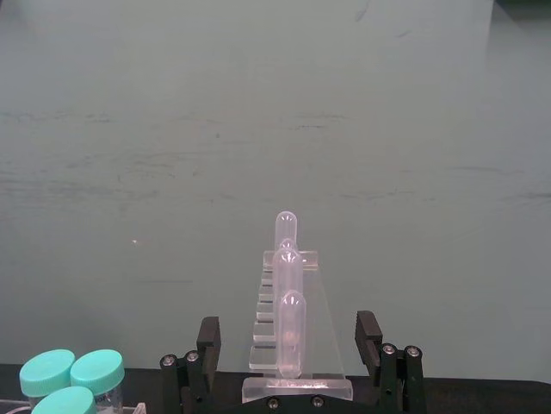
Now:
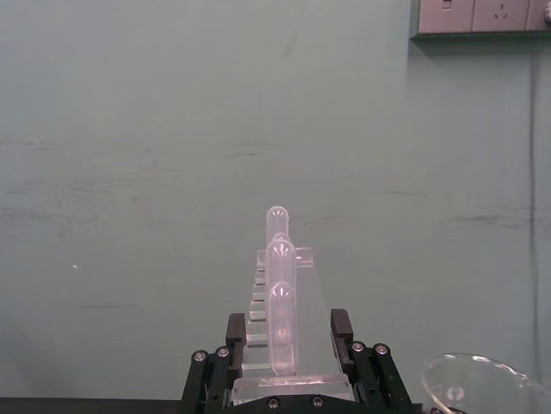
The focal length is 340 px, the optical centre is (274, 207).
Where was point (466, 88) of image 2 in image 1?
out of view
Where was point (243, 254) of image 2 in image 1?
[304, 230]
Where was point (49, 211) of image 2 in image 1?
[108, 186]
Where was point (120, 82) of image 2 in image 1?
[183, 50]
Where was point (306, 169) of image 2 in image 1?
[375, 143]
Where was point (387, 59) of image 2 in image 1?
[468, 25]
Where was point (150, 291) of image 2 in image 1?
[208, 267]
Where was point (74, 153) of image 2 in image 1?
[134, 126]
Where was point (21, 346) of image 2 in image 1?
[81, 318]
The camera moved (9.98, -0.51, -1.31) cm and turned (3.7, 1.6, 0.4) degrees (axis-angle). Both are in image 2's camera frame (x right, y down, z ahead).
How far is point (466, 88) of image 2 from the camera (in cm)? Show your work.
Same point in image 1: out of view, so can't triangulate
Depth by eye ≈ 58.5 cm
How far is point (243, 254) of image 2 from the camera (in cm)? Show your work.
Same point in image 1: (304, 230)
Lens distortion: small
With the camera's turn undone = (304, 230) rotated by (-3.7, -1.6, -0.4) degrees = (295, 252)
Disparity in x = 295 − 243 = 52 px
Pixels from centre = 295 − 274 = 21 px
Depth = (focal length × move right − pixels from centre × move ahead) ÷ disparity = (340 × 9.98 − 21 × (-1.31)) ÷ 52 = (3393.2 − (-27.51)) ÷ 52 = 3420.71 ÷ 52 = 65.8 cm
